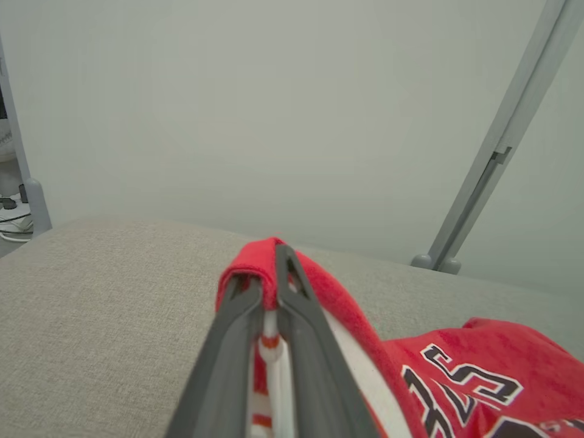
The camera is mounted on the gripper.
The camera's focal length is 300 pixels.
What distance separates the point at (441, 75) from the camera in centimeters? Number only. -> 53.6
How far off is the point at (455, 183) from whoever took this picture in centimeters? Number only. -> 61.8
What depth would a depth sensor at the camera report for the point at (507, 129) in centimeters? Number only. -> 57.5
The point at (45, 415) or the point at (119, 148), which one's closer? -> point at (45, 415)
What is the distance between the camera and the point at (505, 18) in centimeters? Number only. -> 49.2
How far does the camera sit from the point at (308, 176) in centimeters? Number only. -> 63.3
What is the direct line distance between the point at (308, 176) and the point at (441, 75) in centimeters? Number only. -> 29.4
